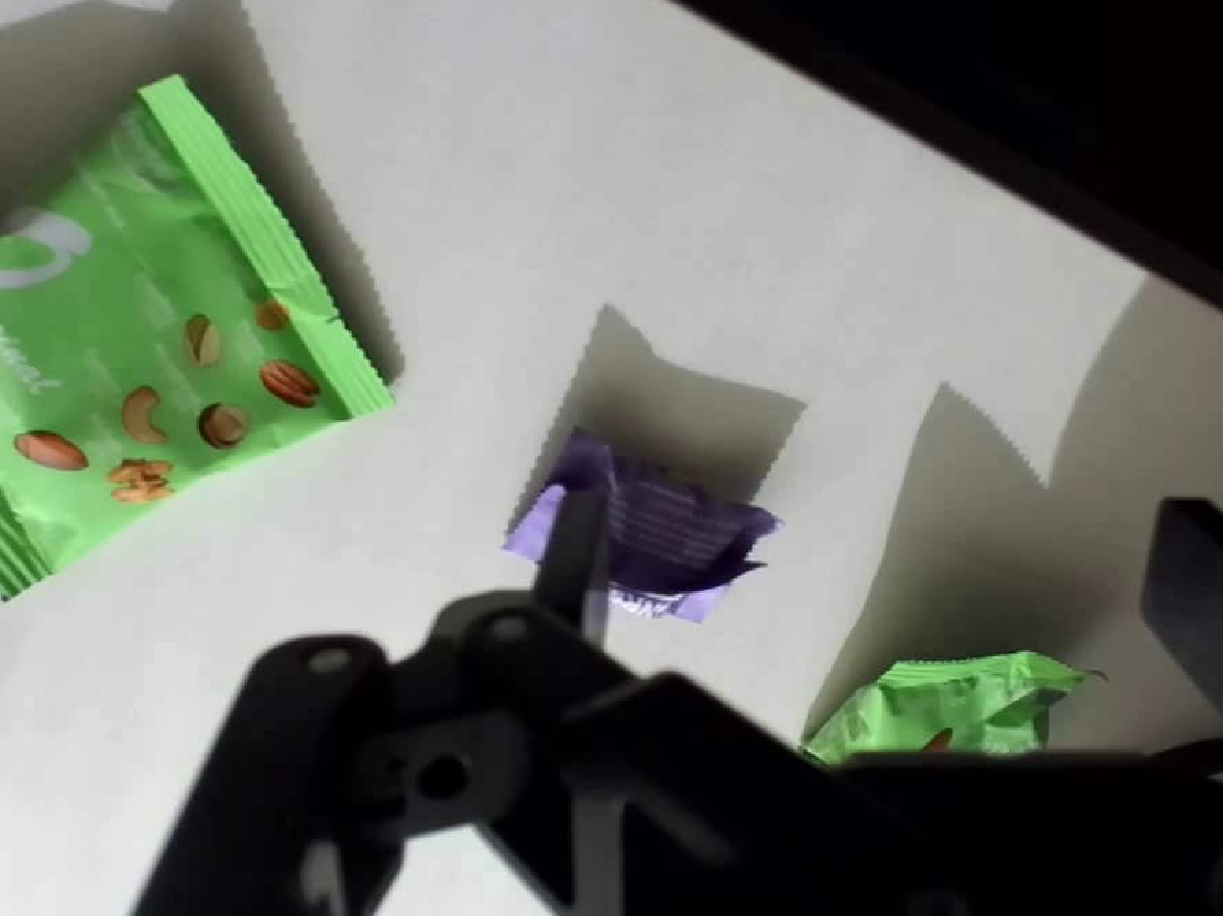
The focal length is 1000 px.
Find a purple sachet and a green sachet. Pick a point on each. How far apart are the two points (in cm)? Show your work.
Purple sachet: at (684, 537), depth ≈ 27.6 cm
Green sachet: at (106, 338), depth ≈ 22.4 cm
Gap across the image ≈ 13.8 cm
Depth gap = 27.6 - 22.4 = 5.2 cm
Total distance = sqrt(gap across the image^2 + depth gap^2) = sqrt(13.8^2 + 5.2^2) = 14.7 cm
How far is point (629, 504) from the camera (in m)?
0.271
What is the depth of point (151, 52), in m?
0.225
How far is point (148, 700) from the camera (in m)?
0.283
